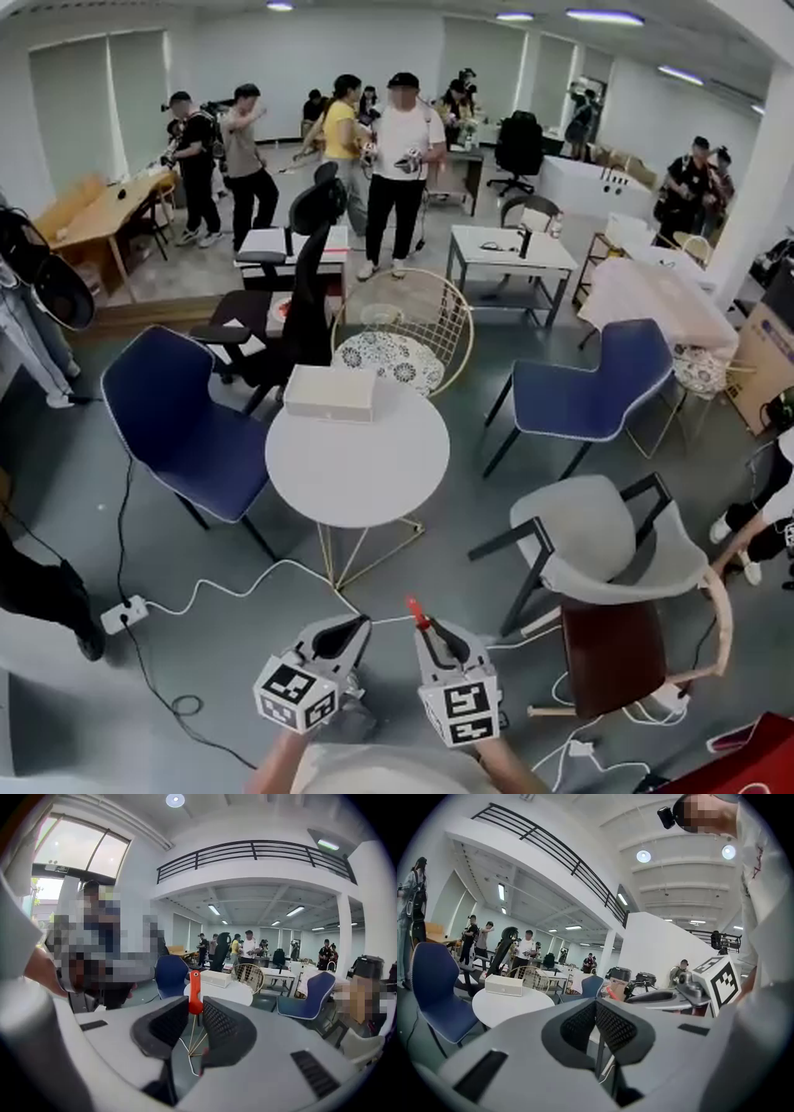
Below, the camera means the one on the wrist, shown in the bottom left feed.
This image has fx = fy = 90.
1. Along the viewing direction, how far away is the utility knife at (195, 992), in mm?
Close to 117 millimeters.
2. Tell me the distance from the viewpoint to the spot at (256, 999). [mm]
The camera is 1508 millimeters from the spot at (256, 999).
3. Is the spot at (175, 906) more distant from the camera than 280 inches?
No
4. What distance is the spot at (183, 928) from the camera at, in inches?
185.9 inches, roughly.
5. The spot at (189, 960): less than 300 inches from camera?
Yes
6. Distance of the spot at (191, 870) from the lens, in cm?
I'd say 215.6 centimeters.
